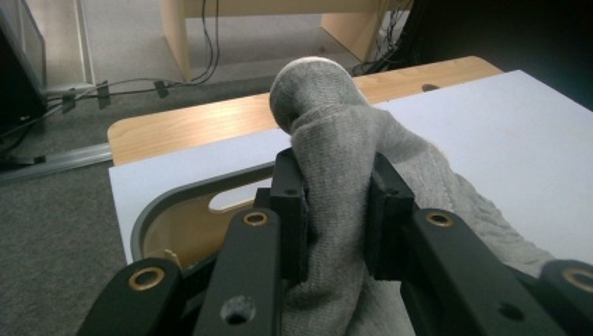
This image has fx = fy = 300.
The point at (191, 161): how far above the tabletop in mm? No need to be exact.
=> About 0 mm
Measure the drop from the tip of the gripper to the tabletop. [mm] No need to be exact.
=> About 186 mm
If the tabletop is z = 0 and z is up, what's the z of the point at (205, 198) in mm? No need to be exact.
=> About 76 mm
